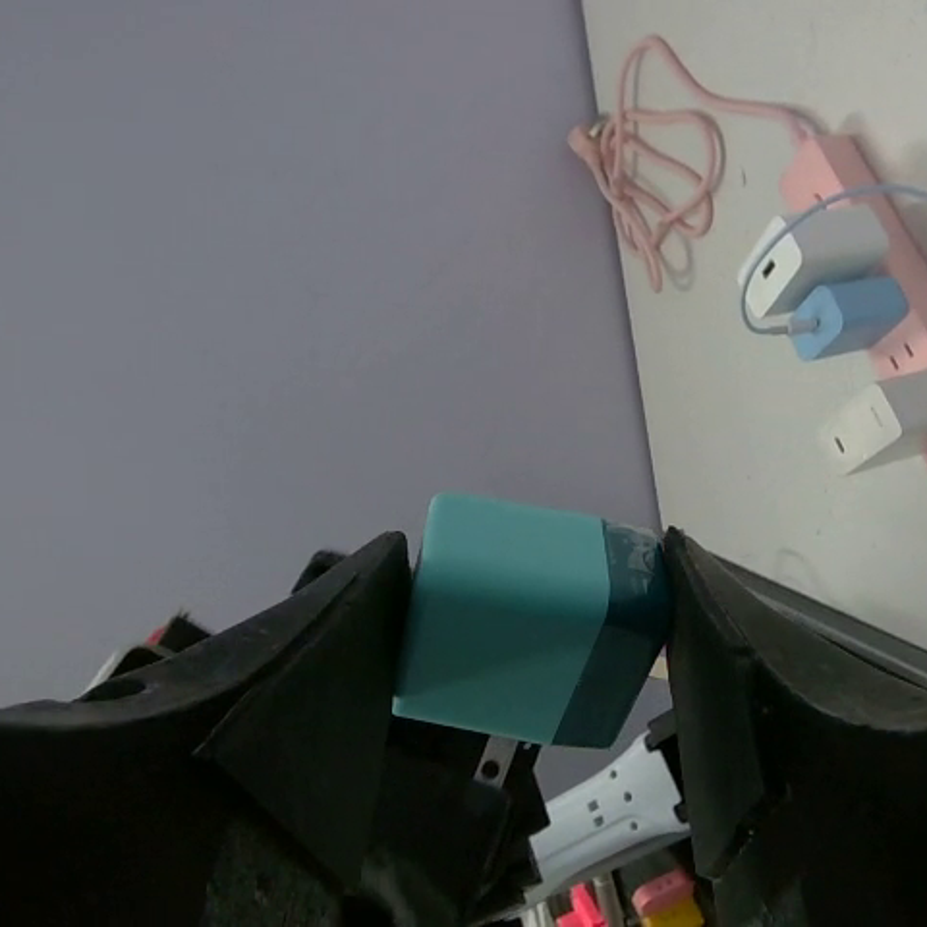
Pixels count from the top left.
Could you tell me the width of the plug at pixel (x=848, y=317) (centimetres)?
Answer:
5.8 cm
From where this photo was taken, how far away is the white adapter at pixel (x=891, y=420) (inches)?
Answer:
13.3 in
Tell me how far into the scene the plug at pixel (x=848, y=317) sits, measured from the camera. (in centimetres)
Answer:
37.2 cm
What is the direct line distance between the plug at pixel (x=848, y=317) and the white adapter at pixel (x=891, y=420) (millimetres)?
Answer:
63 mm
